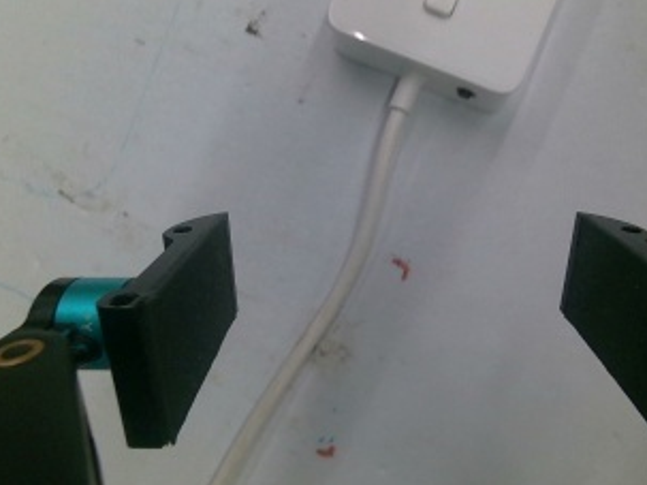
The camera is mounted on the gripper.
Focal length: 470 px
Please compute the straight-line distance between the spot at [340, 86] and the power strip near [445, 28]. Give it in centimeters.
About 6 centimeters

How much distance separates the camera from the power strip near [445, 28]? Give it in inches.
About 7 inches

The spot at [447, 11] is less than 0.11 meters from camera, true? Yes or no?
No

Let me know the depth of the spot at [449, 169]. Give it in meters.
About 0.21 meters

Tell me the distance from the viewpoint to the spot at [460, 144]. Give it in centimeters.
About 21 centimeters

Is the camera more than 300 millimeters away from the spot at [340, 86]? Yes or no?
No

